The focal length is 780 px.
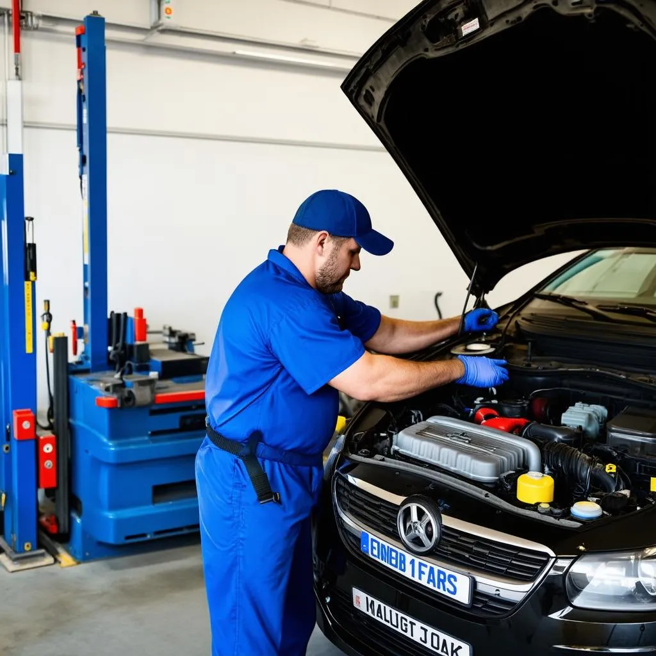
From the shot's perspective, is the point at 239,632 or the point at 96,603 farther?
the point at 96,603

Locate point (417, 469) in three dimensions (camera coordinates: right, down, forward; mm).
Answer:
(243, 384, 2123)

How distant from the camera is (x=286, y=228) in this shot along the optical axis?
20.0 feet

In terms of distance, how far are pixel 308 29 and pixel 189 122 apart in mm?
1237

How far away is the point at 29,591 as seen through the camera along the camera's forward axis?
3145 mm

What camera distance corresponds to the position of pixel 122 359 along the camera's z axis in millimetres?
3629

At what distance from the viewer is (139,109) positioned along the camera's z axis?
17.5 ft

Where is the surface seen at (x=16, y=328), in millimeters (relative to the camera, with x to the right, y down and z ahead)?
(-1336, 1, 3357)

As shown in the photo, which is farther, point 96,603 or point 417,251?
point 417,251

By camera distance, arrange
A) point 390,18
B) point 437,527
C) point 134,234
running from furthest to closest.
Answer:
point 390,18 > point 134,234 > point 437,527

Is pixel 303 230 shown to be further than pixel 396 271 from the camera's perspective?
No

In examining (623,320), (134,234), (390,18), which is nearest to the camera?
(623,320)

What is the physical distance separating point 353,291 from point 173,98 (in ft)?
7.06

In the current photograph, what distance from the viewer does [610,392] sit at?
2.42 meters

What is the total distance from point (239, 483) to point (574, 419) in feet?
3.33

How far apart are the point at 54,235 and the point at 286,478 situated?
139 inches

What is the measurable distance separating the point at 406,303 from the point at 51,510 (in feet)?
12.7

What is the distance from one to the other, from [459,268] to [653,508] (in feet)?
18.3

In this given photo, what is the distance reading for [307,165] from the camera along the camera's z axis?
20.4ft

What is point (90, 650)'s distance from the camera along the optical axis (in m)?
2.70

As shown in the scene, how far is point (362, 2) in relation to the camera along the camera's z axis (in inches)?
247

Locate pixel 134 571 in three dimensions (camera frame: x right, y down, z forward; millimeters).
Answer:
(-834, 1050, 3365)

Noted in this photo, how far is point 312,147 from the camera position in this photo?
20.4 feet
